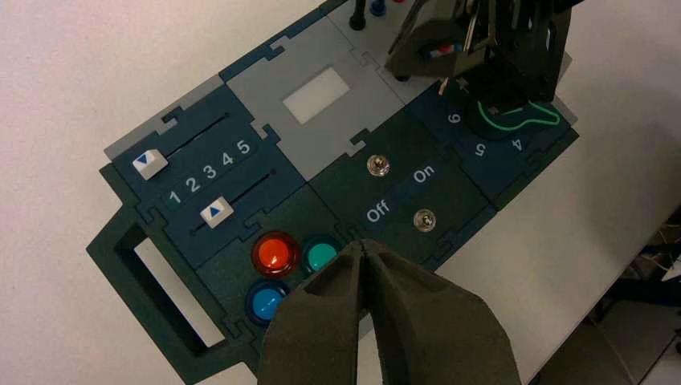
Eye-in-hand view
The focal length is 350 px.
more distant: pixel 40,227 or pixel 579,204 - Pixel 579,204
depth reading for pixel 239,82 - 0.265 m
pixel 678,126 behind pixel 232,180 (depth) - 0.135 m
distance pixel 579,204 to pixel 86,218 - 0.489 m
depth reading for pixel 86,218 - 0.320 m
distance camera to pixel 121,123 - 0.338 m
